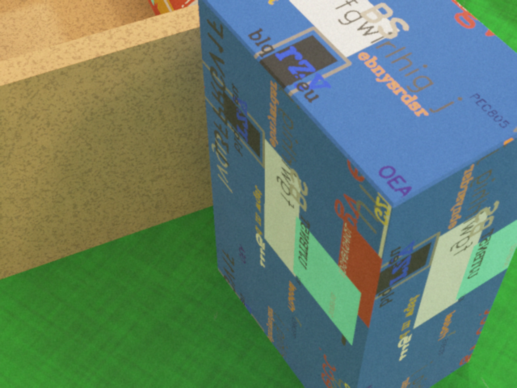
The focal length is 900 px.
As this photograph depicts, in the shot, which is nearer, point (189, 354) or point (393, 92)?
point (393, 92)

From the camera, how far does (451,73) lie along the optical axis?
0.883 ft

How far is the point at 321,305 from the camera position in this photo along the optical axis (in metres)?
0.325

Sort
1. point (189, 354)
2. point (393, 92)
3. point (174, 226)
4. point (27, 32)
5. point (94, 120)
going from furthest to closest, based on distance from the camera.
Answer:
point (27, 32), point (174, 226), point (189, 354), point (94, 120), point (393, 92)

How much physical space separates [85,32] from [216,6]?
0.250 metres

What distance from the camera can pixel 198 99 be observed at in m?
0.386

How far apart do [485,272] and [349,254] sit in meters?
0.070

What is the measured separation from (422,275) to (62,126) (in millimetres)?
161

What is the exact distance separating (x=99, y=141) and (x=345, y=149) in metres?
0.158

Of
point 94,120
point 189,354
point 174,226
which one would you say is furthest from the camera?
point 174,226

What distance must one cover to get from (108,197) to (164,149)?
0.036m

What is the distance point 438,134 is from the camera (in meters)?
0.255

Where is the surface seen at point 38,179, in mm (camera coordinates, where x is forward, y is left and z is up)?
(383, 93, 6)

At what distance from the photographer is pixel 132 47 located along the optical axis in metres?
0.347

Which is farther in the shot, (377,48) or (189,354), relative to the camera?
(189,354)

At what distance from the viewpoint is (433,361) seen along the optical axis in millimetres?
366

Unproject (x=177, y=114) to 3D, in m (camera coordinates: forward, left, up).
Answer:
(0.387, 0.035, 0.034)

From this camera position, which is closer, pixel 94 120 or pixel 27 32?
pixel 94 120

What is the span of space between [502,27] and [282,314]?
250 mm

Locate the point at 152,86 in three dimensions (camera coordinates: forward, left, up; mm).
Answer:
(368, 43, 44)

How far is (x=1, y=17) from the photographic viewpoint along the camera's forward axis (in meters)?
0.527

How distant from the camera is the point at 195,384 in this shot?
393mm

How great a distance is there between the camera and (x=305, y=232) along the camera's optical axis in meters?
0.305
